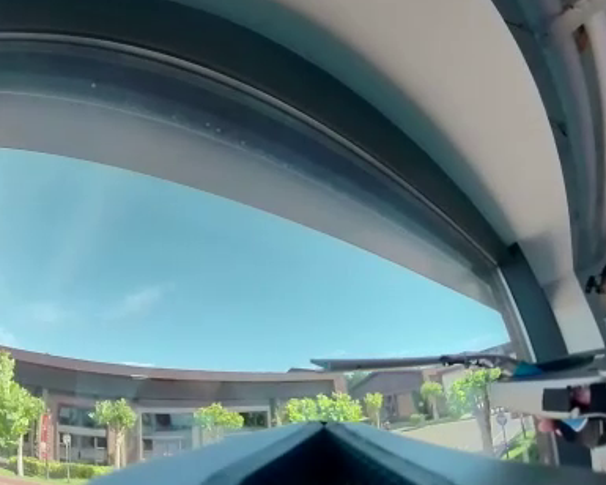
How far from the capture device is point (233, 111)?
39.8cm

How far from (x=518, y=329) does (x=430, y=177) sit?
2.375ft

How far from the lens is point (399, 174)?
0.509 meters

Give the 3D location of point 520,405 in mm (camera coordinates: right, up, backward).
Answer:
(175, -119, -112)

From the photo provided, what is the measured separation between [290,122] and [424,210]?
400 millimetres

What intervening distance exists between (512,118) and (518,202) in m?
0.344

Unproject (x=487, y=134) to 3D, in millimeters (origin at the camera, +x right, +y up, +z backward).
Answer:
(413, 278, -463)

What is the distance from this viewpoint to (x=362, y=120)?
1.473 feet

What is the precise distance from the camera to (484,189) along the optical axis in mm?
601

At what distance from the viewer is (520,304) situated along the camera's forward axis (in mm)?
692

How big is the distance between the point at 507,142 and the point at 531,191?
25.6cm

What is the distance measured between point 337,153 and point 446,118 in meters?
0.251

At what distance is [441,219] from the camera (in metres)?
0.617

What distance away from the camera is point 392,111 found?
1.494 ft

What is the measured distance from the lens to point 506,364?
156mm

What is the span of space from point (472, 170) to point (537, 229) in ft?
1.714

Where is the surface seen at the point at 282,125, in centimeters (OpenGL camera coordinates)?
(-3.7, 20.8, -41.9)

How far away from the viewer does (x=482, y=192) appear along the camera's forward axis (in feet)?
1.997
